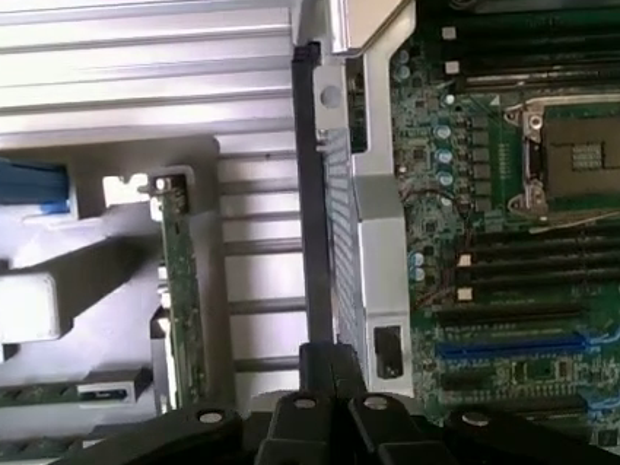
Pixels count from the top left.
Question: Distance from the spot at pixel (186, 130) to the spot at pixel (155, 349)?
1. 0.14 metres
2. 0.09 metres
Answer: 1

Question: For my depth test, please say which of the spot at pixel (361, 198) and the spot at pixel (258, 257) is the farther object.
1. the spot at pixel (361, 198)
2. the spot at pixel (258, 257)
Answer: 2

Question: Kindly provide the distance between the spot at pixel (361, 198) and the spot at pixel (258, 257).
1. 0.34 metres
2. 0.17 metres
3. 0.68 metres
Answer: 2

